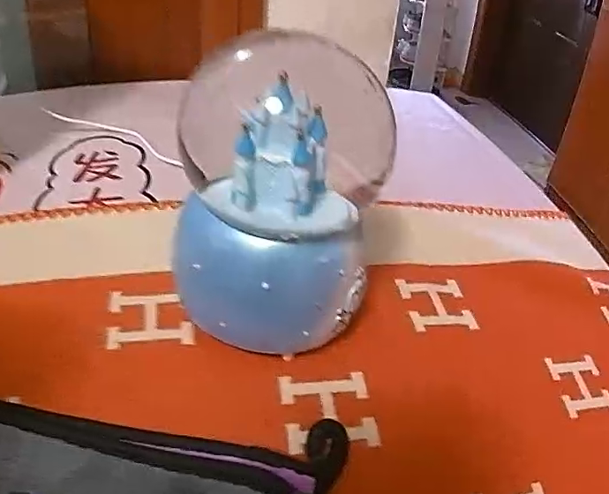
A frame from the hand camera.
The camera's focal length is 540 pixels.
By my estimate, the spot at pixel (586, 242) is 443 millimeters from the camera.
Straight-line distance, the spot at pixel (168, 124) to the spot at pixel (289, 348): 292 millimeters.
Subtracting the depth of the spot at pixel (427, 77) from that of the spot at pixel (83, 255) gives -2594 millimeters.
